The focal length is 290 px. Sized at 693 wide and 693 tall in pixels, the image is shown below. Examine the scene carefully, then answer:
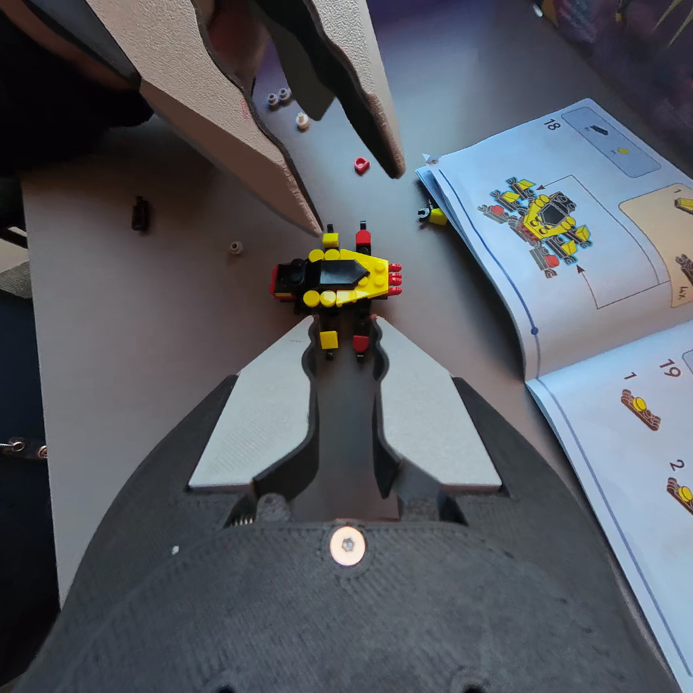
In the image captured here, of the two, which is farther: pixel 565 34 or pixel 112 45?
pixel 565 34

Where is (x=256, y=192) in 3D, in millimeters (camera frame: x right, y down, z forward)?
(-30, -51, 97)

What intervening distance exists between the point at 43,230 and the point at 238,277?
151 millimetres

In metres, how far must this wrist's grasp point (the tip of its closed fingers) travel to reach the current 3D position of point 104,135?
0.234

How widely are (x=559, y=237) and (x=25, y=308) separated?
429 millimetres

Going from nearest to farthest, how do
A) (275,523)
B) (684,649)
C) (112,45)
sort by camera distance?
(275,523)
(112,45)
(684,649)

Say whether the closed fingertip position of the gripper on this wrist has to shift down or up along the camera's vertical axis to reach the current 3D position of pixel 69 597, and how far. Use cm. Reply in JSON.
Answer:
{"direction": "down", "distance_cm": 5.4}

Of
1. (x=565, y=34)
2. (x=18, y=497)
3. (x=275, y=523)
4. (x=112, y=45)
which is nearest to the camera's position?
(x=275, y=523)

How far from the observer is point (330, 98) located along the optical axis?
121mm

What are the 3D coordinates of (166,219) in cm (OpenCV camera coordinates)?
(-11.6, -8.1, 18.7)

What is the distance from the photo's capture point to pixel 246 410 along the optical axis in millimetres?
82

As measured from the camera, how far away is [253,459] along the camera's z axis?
0.224 ft

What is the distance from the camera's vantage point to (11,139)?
0.196 meters

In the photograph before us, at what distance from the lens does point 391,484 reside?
3.07 inches

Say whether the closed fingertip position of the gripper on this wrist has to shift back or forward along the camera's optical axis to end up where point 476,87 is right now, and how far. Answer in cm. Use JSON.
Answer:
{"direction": "forward", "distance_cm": 1.9}

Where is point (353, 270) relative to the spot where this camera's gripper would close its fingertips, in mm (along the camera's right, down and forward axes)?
(4, -21, -17)

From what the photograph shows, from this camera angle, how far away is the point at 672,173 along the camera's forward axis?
13.5cm

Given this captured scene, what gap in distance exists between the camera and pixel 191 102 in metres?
0.084

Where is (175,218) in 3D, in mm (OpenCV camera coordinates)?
(-109, -82, 186)

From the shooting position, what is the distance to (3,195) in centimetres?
27.5

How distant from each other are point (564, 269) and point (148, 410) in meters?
0.222

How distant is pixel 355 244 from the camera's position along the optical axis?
16.6 cm

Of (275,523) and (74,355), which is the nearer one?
(275,523)

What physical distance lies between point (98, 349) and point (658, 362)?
293 mm

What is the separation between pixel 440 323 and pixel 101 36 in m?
0.154

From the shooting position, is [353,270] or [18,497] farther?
[18,497]

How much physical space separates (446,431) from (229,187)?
0.193 meters
